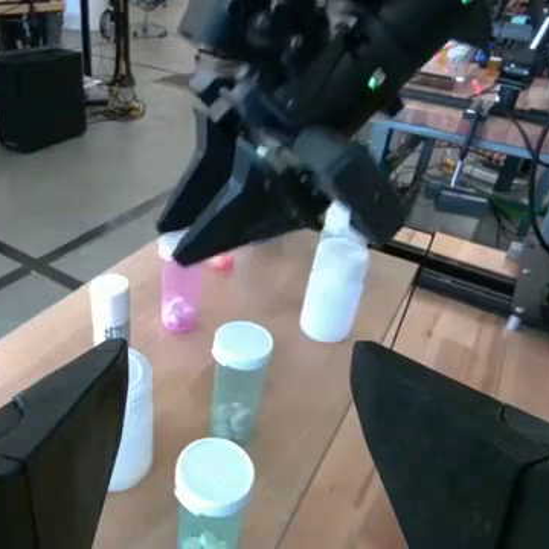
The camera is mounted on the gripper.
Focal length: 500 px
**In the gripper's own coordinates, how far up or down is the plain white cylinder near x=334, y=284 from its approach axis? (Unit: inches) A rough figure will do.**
2 in down

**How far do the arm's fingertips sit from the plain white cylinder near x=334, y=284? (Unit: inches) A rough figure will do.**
8 in

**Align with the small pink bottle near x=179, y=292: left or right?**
Left

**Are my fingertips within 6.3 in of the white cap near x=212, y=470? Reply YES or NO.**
YES

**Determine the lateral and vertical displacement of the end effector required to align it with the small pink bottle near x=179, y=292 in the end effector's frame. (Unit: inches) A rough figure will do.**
1 in left, then 2 in down

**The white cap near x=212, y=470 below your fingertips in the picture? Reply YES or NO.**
YES

